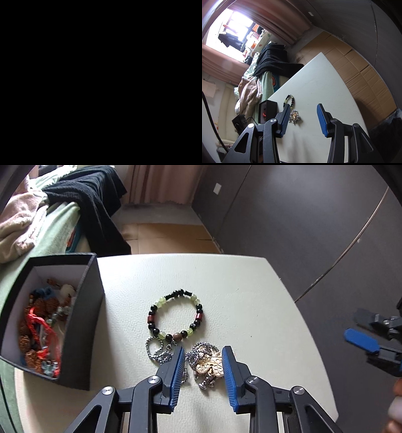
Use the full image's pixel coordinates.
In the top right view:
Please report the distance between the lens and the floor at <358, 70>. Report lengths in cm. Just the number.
53.4

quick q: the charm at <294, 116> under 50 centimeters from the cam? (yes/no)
yes

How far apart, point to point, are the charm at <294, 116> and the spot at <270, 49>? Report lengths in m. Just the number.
1.044

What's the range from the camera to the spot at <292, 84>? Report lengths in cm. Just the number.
32.7

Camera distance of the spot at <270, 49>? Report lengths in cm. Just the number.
95.1

